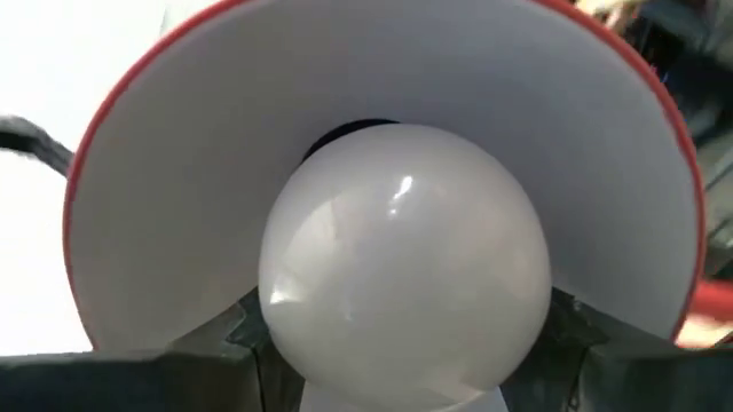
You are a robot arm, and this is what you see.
Operator: How far is the lightbulb at (403, 270) from the end effector fingertips? Use millimetres.
Robot: The fingertips are 50 mm from the lightbulb at (403, 270).
